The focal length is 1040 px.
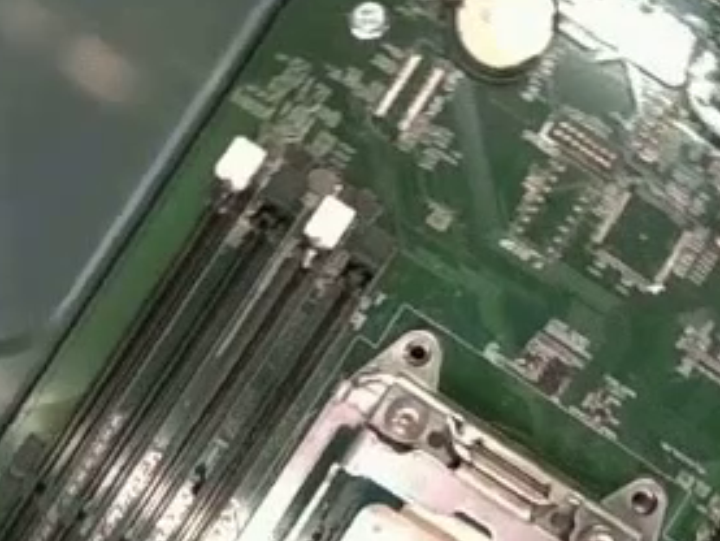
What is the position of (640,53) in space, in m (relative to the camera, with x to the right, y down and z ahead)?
(0.058, -0.045, 0.214)

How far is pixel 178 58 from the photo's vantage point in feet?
0.596

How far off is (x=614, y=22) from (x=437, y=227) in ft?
0.185

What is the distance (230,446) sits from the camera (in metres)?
0.212

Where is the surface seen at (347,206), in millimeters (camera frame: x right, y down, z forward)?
(-2, -12, 197)

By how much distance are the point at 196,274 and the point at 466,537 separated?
76 millimetres

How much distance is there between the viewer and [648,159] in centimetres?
21.3

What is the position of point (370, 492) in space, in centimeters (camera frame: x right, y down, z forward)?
(0.2, 4.5, 20.9)

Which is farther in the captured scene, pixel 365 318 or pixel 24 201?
pixel 365 318

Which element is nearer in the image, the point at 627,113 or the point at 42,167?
the point at 42,167

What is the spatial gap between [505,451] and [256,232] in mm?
67

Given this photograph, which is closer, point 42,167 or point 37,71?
point 37,71

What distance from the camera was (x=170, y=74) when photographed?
18.2cm

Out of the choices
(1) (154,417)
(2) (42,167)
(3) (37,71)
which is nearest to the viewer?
(3) (37,71)

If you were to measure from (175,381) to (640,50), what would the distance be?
0.386 feet

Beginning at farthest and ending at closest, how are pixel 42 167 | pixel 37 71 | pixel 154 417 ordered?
1. pixel 154 417
2. pixel 42 167
3. pixel 37 71

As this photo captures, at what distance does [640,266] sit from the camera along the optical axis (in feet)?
0.700

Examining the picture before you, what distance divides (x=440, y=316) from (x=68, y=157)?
0.282 feet

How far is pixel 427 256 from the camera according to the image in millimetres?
213

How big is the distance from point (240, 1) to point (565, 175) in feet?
0.244

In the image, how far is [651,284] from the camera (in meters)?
0.213

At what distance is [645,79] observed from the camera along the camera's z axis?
21.4 cm

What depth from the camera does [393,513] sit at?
0.673 feet
